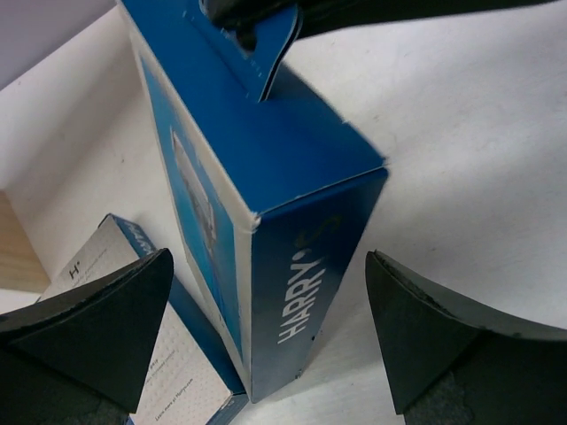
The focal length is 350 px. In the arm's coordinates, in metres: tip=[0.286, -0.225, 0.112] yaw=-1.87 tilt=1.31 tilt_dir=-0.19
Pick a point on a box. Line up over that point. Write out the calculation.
Box: pixel (193, 385)
Going straight down, the gripper lands at: (331, 295)
Error right in the picture ≈ -0.081 m
Error up in the picture ≈ -0.055 m
Picture right, in the arm's axes = (cos(yaw), sin(yaw)) = (cos(-1.87), sin(-1.87)) = (-0.295, -0.956)
Picture up, in the arm's axes = (-sin(yaw), cos(yaw)) = (0.956, -0.295)
Move = error right * picture right + error up * picture up = -0.081 * (-0.295, -0.956) + (-0.055) * (0.956, -0.295) = (-0.029, 0.094) m
Target = tip + move = (0.286, -0.225) + (-0.029, 0.094) = (0.257, -0.131) m
Length of the move = sqrt((-0.029)^2 + 0.094^2) = 0.098 m
Already lined up (within 0.02 m)? 0.098 >= 0.02, so no
